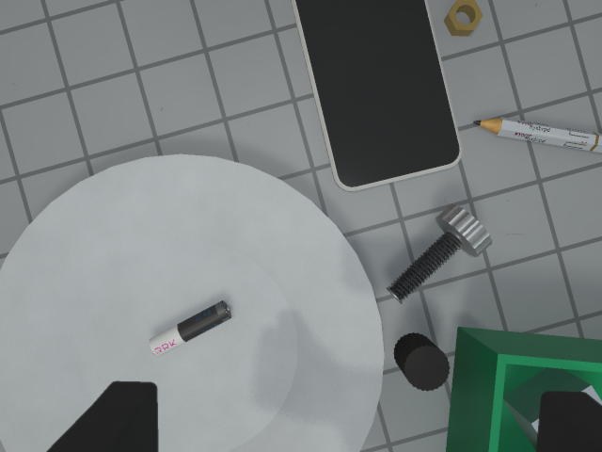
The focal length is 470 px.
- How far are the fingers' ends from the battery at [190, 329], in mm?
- 165 millimetres.
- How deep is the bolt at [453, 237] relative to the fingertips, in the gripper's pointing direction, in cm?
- 14.9 centimetres.
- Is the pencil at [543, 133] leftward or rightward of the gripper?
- Right.
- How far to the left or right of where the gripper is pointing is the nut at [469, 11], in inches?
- Right by 3.2 inches.
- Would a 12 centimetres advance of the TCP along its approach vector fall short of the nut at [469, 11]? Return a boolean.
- True
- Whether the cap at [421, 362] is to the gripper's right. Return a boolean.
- True
